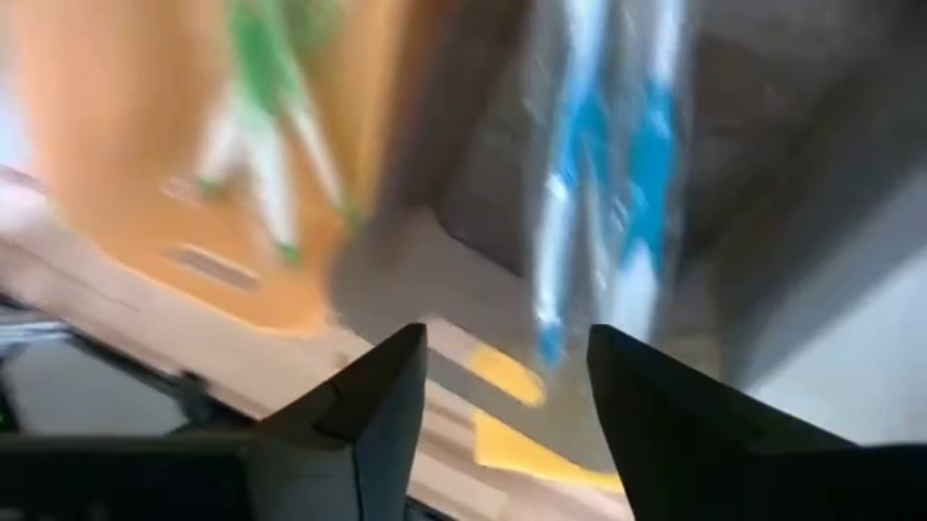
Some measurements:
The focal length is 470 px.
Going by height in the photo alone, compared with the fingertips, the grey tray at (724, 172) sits higher.
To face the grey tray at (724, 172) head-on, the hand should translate 9 centimetres right and 2 centimetres up.
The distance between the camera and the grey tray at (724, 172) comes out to 19 centimetres.
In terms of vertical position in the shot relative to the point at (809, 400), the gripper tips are further up.
